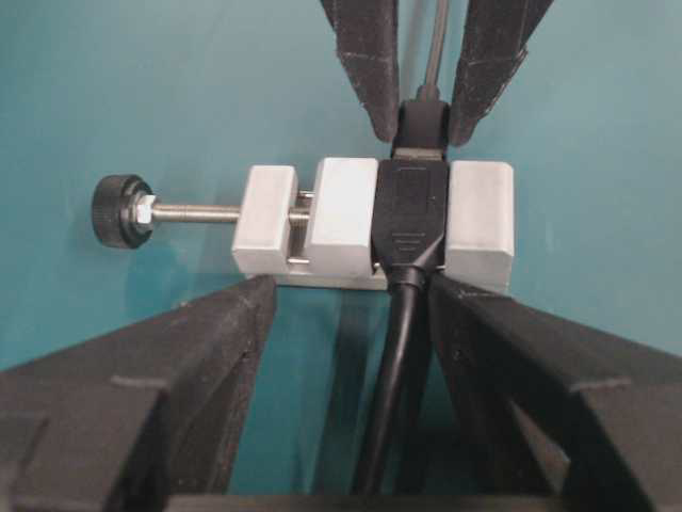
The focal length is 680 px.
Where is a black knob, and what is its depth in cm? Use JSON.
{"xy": [117, 192], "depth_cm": 15.1}
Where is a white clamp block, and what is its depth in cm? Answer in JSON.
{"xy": [480, 239], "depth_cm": 13.6}
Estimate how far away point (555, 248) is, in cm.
15.9
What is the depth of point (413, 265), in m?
0.15
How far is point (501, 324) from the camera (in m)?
0.10
